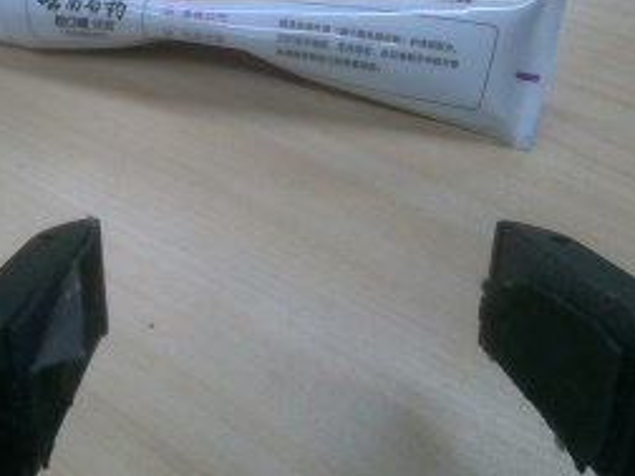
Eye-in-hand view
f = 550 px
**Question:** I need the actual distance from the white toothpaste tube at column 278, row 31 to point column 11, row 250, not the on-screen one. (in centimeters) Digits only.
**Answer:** 10.3

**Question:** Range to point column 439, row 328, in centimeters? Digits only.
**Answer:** 14.8

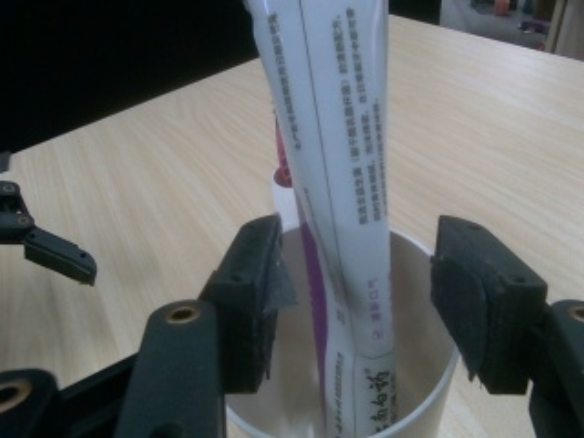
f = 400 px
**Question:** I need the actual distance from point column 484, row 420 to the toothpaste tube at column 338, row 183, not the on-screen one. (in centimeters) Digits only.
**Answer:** 14.2

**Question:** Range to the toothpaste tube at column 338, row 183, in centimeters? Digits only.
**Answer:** 10.2

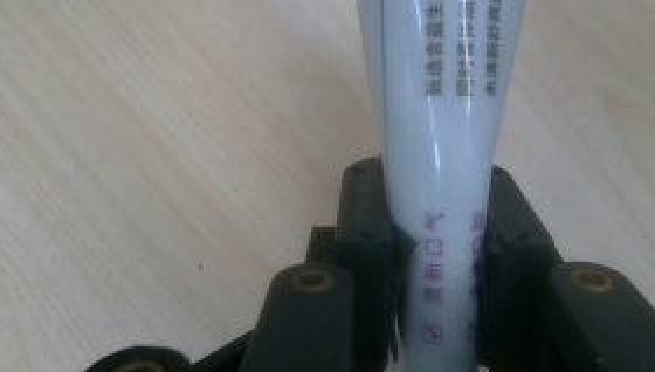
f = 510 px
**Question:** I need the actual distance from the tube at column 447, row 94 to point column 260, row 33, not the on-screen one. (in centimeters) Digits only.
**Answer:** 10.5

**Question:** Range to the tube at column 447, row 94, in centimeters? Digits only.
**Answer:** 7.2

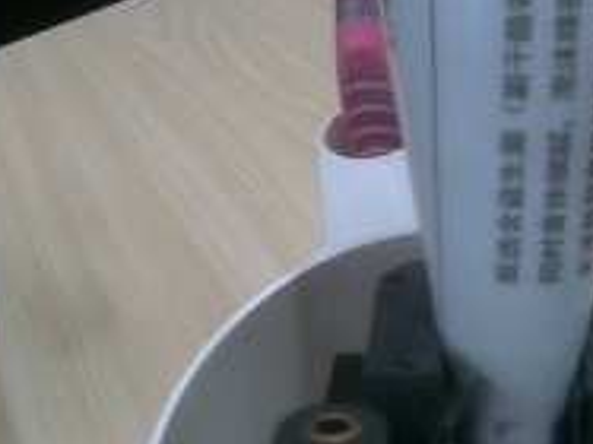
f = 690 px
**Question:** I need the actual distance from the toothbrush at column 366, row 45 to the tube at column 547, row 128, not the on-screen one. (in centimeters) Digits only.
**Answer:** 7.9

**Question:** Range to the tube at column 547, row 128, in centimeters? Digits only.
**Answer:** 5.7

